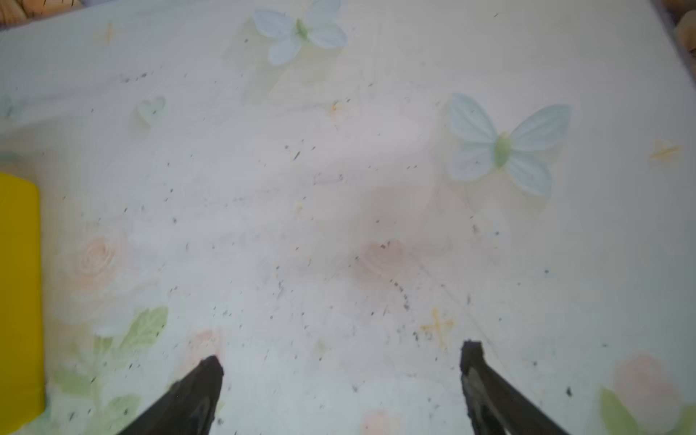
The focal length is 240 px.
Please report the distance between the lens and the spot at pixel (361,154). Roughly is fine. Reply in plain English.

Roughly 23 cm from the viewpoint.

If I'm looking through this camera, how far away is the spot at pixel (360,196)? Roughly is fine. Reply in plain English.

It's about 22 cm away.

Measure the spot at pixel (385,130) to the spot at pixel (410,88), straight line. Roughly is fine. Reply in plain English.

roughly 5 cm

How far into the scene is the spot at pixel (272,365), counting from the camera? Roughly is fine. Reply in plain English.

20 cm, roughly.

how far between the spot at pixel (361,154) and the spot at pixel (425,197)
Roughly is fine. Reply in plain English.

roughly 7 cm

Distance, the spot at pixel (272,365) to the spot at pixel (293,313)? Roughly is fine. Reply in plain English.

Around 4 cm, point to point.

